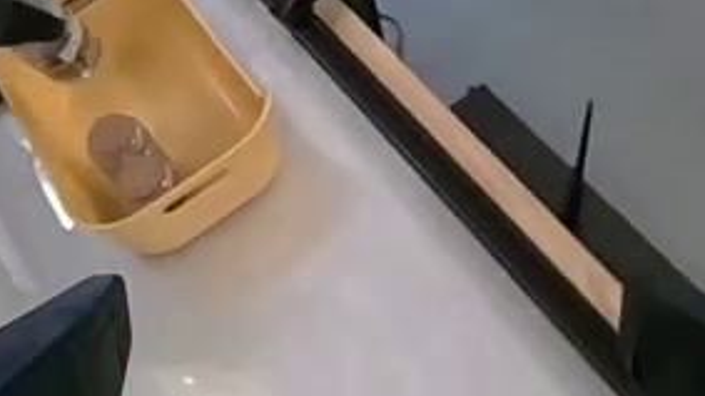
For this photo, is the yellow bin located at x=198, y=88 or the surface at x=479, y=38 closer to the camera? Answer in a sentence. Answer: Of the surface at x=479, y=38 and the yellow bin located at x=198, y=88, the one nearer the lens is the yellow bin located at x=198, y=88.
